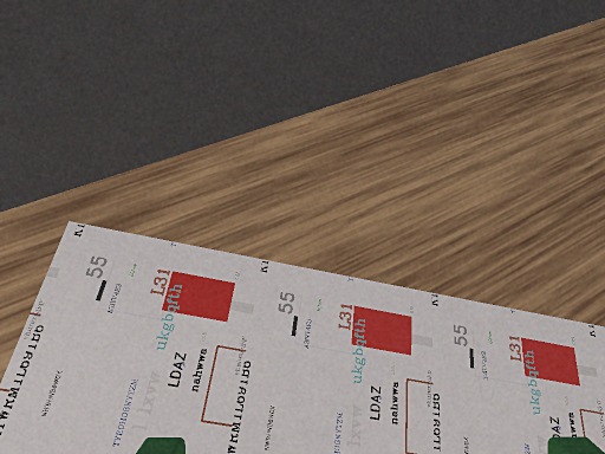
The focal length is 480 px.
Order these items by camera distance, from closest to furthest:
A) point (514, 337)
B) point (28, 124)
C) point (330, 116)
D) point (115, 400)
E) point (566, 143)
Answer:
point (115, 400)
point (514, 337)
point (330, 116)
point (566, 143)
point (28, 124)

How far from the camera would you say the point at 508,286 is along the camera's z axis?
244 millimetres

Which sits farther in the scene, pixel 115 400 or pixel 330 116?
pixel 330 116

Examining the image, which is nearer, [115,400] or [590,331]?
[115,400]

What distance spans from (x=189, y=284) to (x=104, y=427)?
0.06 meters

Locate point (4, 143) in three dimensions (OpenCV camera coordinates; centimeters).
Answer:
(-58.2, -16.2, 93.9)

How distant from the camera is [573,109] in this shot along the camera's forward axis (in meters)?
0.32

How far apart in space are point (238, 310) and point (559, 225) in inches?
7.32

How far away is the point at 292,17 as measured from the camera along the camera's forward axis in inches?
50.37

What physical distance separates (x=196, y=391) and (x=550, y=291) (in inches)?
7.14

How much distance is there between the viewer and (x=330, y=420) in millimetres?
196

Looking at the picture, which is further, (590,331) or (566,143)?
(566,143)

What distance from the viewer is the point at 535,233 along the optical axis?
264 mm

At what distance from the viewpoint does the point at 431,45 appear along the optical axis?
52.70 inches

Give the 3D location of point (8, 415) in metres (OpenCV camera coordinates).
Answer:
(-0.107, 0.068, 0.175)

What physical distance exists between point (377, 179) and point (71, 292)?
0.16m

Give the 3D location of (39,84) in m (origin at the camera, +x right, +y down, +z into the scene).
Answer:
(-0.557, -0.302, 1.020)

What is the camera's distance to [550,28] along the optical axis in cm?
148.9

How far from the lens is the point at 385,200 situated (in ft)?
0.83

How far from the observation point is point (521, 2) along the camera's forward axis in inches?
60.08

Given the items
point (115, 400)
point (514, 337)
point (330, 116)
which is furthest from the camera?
point (330, 116)

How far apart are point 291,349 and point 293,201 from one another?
2.93 inches
